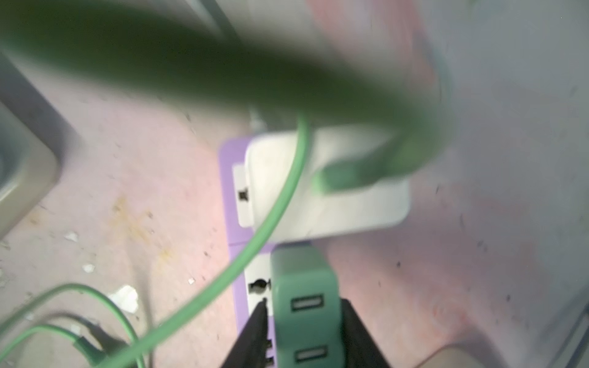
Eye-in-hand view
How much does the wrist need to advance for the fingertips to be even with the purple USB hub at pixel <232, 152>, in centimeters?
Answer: Roughly 8.3 cm ahead of the tips.
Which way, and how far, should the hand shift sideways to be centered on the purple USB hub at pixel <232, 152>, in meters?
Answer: Something like 0.049 m left.
